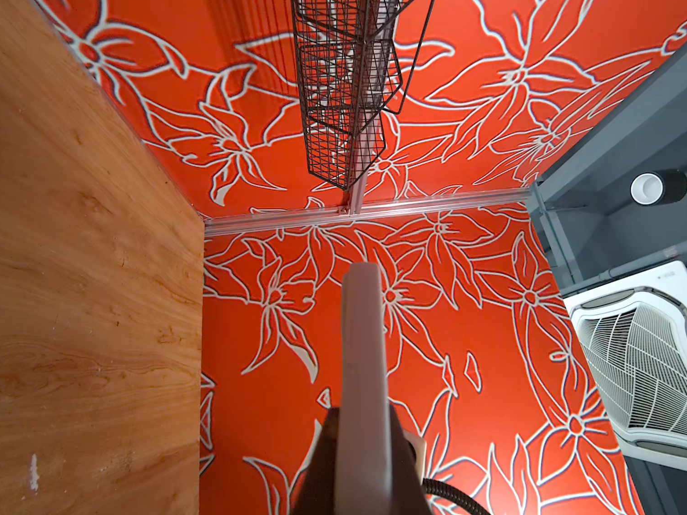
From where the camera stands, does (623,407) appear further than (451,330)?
Yes

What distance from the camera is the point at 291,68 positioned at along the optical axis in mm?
466

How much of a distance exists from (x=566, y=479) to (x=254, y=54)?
101.4cm

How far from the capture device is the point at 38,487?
0.932ft

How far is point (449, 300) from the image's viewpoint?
2.679ft

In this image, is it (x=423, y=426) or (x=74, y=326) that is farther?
(x=423, y=426)

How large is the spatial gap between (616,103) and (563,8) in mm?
328

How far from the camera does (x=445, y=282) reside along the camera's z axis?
0.831 m

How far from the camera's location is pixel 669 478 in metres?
2.032

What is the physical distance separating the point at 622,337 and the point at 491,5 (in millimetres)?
2185

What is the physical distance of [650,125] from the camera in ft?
6.231

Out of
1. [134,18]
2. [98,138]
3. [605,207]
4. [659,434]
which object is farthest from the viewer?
[605,207]

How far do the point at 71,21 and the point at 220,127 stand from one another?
213 mm

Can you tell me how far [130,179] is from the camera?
1.536ft

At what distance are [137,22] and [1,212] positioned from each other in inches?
10.40

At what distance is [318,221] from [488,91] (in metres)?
0.503

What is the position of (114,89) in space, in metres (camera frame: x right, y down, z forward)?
(-0.335, -0.232, 0.454)

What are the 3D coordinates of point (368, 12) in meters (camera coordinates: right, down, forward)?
(0.033, -0.293, 0.379)

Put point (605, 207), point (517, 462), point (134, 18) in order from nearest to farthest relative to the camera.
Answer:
point (134, 18) < point (517, 462) < point (605, 207)

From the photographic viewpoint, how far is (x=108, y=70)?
427 millimetres

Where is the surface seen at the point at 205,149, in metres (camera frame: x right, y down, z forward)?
(-0.263, -0.195, 0.591)

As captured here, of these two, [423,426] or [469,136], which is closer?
[469,136]

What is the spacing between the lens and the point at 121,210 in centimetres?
43.9
